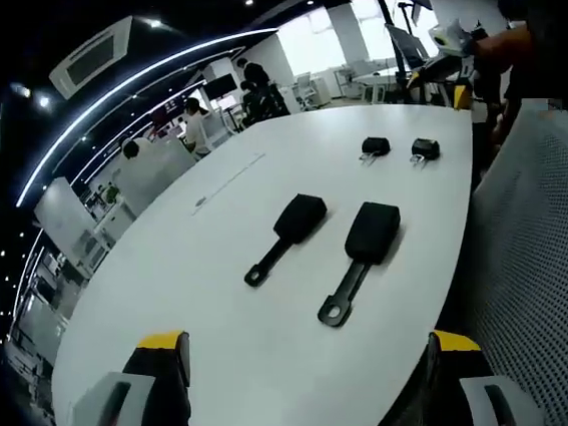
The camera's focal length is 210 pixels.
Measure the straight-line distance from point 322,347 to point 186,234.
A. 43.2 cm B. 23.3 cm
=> A
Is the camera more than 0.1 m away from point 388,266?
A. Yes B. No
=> A
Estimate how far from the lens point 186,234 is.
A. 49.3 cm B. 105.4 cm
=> A
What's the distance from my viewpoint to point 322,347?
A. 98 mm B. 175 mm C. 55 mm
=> B
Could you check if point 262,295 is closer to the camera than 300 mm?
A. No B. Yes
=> B
